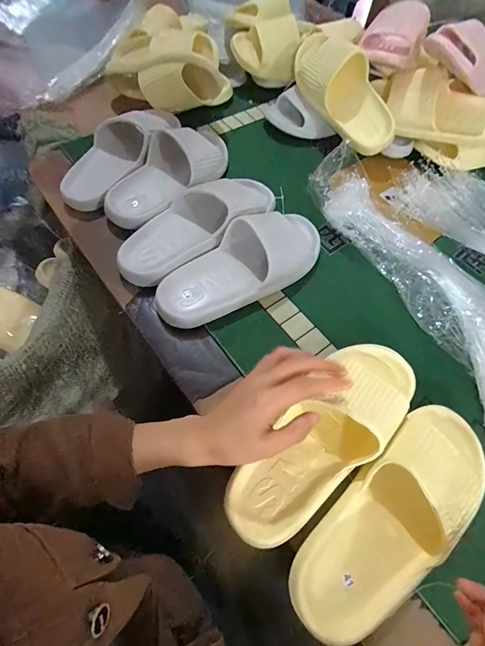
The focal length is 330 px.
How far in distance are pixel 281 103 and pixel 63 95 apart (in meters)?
0.459

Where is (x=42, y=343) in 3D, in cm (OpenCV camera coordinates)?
(-31.3, 3.2, 52.3)

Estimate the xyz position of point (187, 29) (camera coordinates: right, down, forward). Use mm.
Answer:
(-133, -704, 803)

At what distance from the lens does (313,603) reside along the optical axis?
0.301 m

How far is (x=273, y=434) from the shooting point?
299mm

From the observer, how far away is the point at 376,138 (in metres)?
0.609

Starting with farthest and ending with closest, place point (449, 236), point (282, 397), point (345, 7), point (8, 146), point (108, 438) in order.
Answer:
point (345, 7), point (8, 146), point (449, 236), point (108, 438), point (282, 397)

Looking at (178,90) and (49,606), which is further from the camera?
(178,90)

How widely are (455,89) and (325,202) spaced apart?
0.354m

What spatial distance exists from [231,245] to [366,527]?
38.1 cm

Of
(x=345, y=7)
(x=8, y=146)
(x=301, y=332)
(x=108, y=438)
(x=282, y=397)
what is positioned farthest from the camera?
(x=345, y=7)

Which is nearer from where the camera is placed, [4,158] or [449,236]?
[449,236]

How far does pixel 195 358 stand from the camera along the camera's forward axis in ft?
1.410

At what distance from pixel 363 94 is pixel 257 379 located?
584 mm

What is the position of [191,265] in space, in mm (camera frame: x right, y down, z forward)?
(-72, -81, 472)

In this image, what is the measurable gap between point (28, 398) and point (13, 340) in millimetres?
122

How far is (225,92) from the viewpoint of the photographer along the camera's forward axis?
0.673 m

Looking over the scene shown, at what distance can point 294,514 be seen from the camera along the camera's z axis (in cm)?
33.3

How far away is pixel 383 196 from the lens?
62.6 centimetres

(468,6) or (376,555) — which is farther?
(468,6)

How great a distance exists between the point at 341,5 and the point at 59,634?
7.720 feet

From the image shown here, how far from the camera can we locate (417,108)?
0.603 m

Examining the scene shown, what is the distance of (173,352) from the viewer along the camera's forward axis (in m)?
0.431
